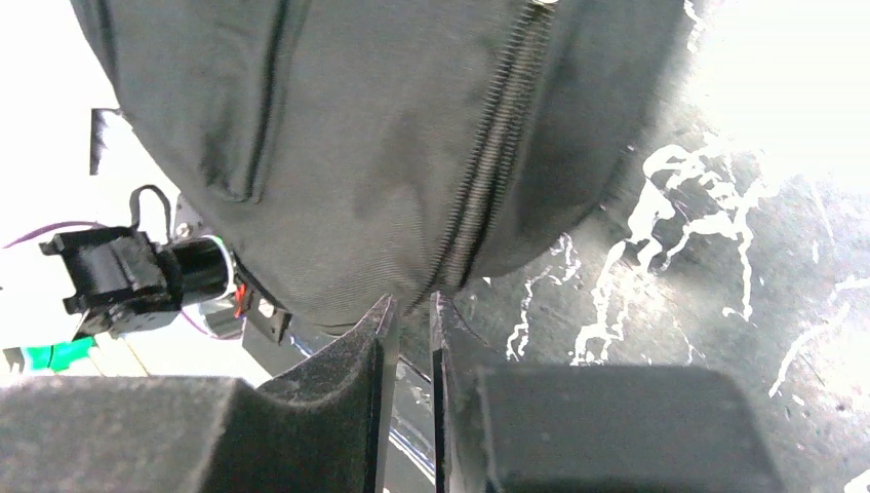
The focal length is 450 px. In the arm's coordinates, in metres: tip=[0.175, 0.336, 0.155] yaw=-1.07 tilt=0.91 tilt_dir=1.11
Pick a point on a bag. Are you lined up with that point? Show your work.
Bag: pixel (388, 138)
Going straight down, the gripper lands at: (558, 248)
Gap right in the image: about -0.037 m
Gap up in the image: about 0.058 m
Image right, in the arm's axes = (cos(yaw), sin(yaw)) = (cos(-1.07), sin(-1.07)) = (0.480, -0.877)
Image up, in the arm's axes = (-sin(yaw), cos(yaw)) = (0.877, 0.480)
Move = gap right * image right + gap up * image up = -0.037 * (0.480, -0.877) + 0.058 * (0.877, 0.480) = (0.033, 0.060) m
New position = tip + move = (0.175, 0.336) + (0.033, 0.060) = (0.208, 0.396) m
Distance to move = sqrt(0.033^2 + 0.060^2) = 0.068 m
Lined up (within 0.02 m)? 0.068 >= 0.02, so no
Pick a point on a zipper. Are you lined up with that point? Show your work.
Zipper: pixel (490, 163)
Going straight down, the gripper lands at: (558, 248)
Gap right in the image: about 0.020 m, after correcting for the viewing angle (in raw pixels, the point is left of the landing spot)
Gap up in the image: about 0.046 m
Image right, in the arm's axes = (cos(yaw), sin(yaw)) = (cos(-1.07), sin(-1.07)) = (0.480, -0.877)
Image up, in the arm's axes = (-sin(yaw), cos(yaw)) = (0.877, 0.480)
Move = gap right * image right + gap up * image up = 0.020 * (0.480, -0.877) + 0.046 * (0.877, 0.480) = (0.050, 0.005) m
New position = tip + move = (0.175, 0.336) + (0.050, 0.005) = (0.225, 0.341) m
Distance to move = sqrt(0.050^2 + 0.005^2) = 0.050 m
Lined up (within 0.02 m)? 0.050 >= 0.02, so no
